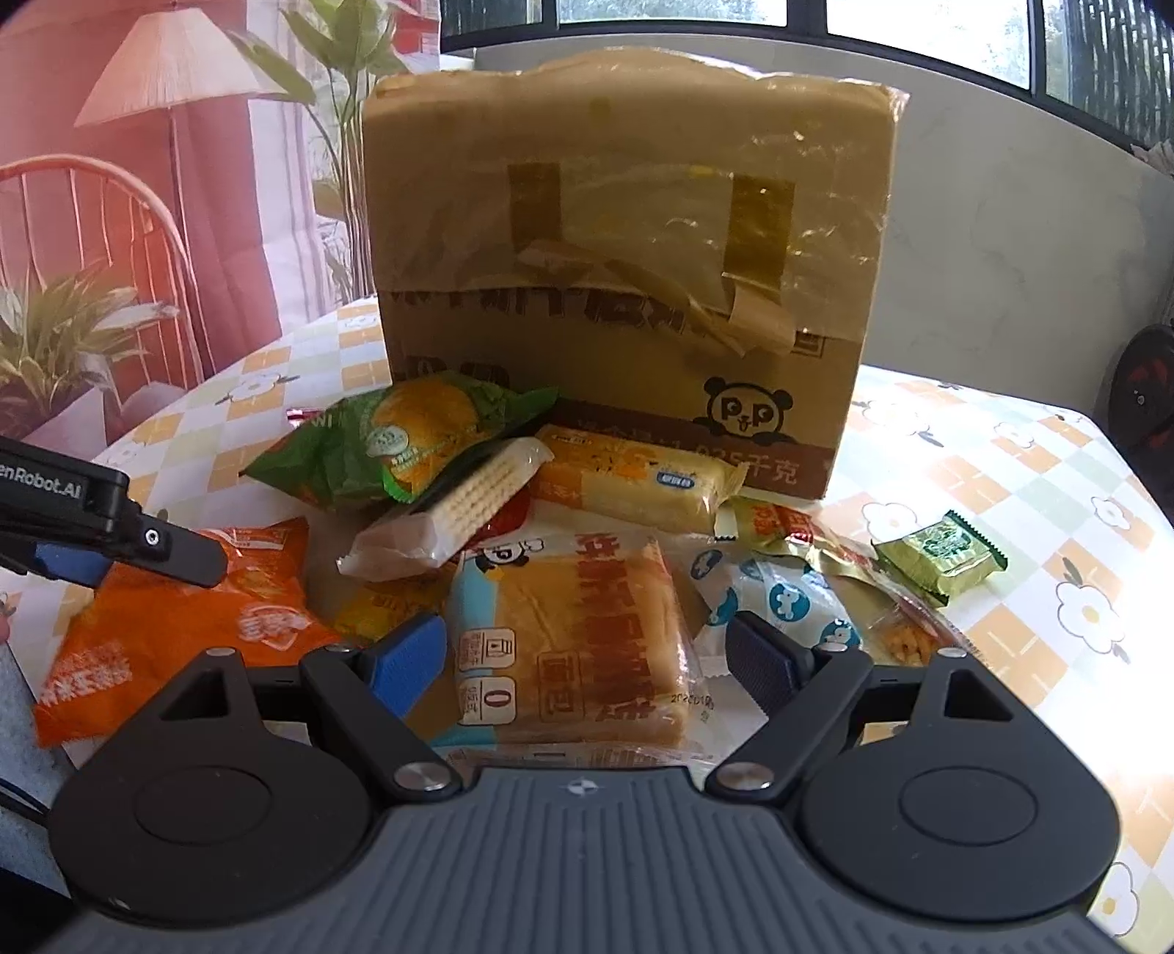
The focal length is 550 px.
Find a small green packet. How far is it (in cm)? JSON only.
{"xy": [942, 551], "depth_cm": 22.5}
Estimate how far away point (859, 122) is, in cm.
17.4
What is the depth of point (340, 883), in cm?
3.8
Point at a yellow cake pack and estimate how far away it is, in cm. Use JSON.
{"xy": [630, 478], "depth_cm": 26.8}
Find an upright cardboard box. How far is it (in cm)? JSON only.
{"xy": [624, 257], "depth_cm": 24.9}
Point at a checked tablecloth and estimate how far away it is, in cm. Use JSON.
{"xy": [1028, 478], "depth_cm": 30.5}
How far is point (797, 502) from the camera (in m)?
0.289
